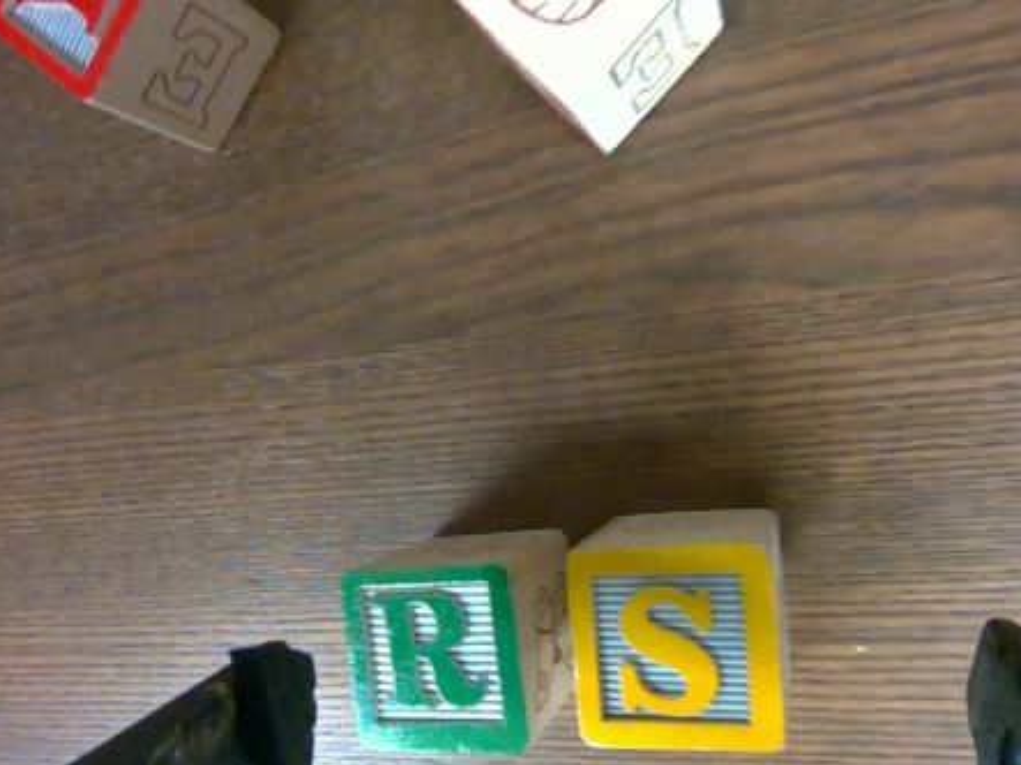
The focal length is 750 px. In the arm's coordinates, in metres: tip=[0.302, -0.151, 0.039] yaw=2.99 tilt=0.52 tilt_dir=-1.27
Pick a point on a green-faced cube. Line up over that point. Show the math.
Green-faced cube: pixel (457, 611)
Going straight down, the gripper lands at: (636, 645)
Gap right in the image ≈ -0.029 m
Gap up in the image ≈ 0.003 m
Image right, in the arm's axes = (cos(yaw), sin(yaw)) = (cos(2.99), sin(2.99)) = (-0.989, 0.151)
Image up, in the arm's axes = (-sin(yaw), cos(yaw)) = (-0.151, -0.989)
Move = gap right × image right + gap up × image up = -0.029 × (-0.989, 0.151) + 0.003 × (-0.151, -0.989) = (0.028, -0.007) m
Goal = tip + move = (0.302, -0.151) + (0.028, -0.007) = (0.330, -0.158) m
Distance to move = √(0.028² + (-0.007)²) = 0.029 m
Lined up to begin with (within 0.02 m)? 0.029 ≥ 0.02, so no
